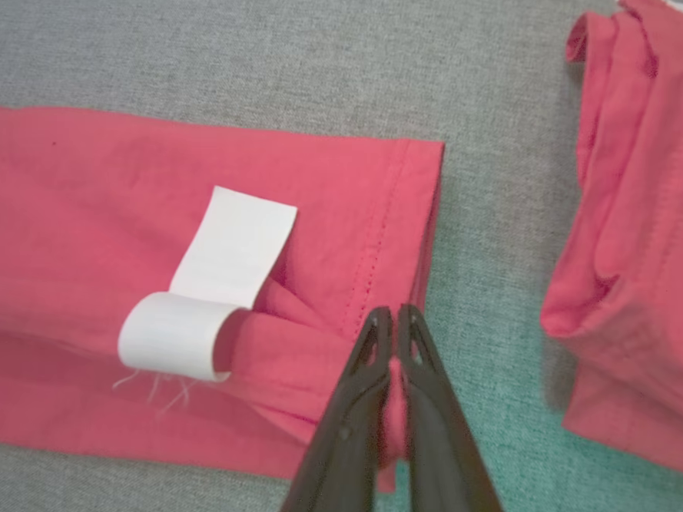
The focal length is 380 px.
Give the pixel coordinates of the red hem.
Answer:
(396,416)

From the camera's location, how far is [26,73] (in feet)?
0.628

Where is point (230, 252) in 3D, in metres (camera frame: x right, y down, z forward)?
(-0.031, -0.001, 0.112)

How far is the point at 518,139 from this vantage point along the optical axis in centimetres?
13.5

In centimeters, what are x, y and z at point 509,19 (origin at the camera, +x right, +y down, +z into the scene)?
(6.8, -9.6, 15.1)

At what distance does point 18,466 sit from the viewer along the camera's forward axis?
0.480 feet

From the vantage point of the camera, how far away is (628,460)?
0.338ft

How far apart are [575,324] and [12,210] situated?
183 millimetres

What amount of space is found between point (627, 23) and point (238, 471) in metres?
0.187

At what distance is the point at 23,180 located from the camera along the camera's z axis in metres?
0.147

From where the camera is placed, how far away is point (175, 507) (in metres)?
0.130

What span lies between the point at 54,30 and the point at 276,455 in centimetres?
21.8

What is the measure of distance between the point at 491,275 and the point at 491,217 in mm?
21

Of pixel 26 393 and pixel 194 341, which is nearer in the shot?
pixel 194 341

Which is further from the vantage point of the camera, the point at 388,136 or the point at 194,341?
the point at 388,136

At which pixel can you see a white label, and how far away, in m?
(220, 281), 0.107 m

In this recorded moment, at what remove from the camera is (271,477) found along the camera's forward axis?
125 millimetres

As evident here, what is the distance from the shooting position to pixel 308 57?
0.531ft

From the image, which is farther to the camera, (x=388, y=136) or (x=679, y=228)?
(x=388, y=136)
